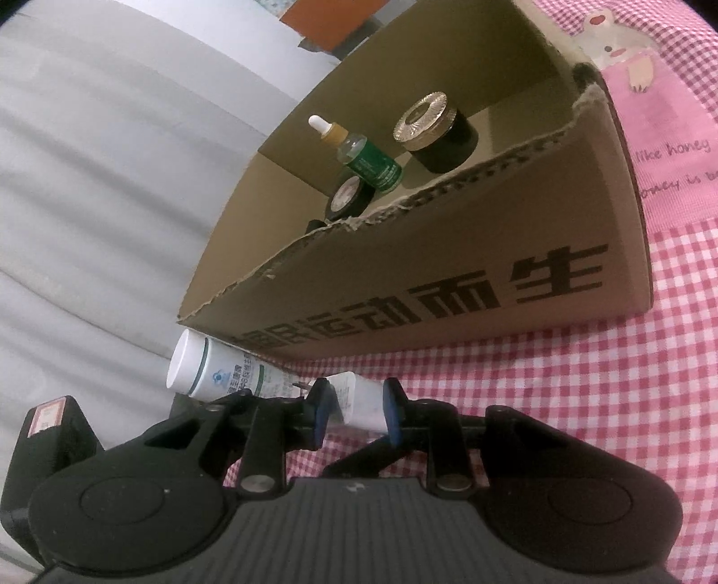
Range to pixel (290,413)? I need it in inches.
I'd say 3.6 inches.
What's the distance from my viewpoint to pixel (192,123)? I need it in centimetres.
Depth: 102.4 centimetres.
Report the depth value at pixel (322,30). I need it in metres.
0.719 metres from the camera.
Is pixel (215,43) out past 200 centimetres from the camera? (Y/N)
N
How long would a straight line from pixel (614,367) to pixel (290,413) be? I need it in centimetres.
About 12.7 centimetres.
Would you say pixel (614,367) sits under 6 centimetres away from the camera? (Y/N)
N
